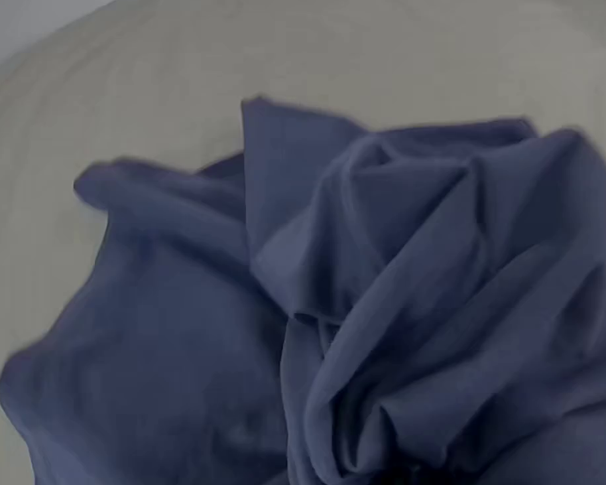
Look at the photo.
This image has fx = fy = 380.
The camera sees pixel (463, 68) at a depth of 26.7 centimetres.
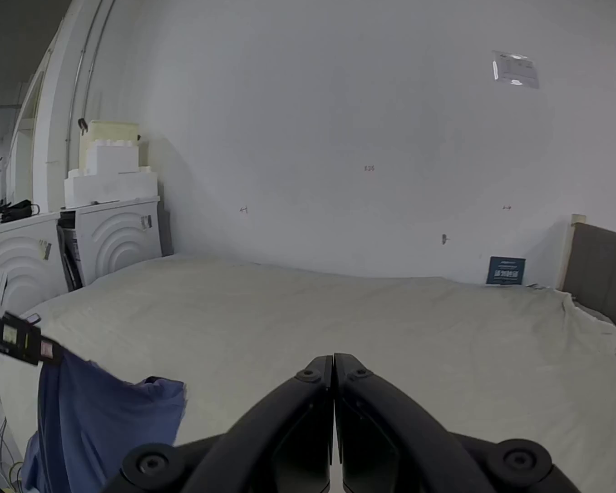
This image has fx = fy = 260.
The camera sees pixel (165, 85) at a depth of 142.0 centimetres.
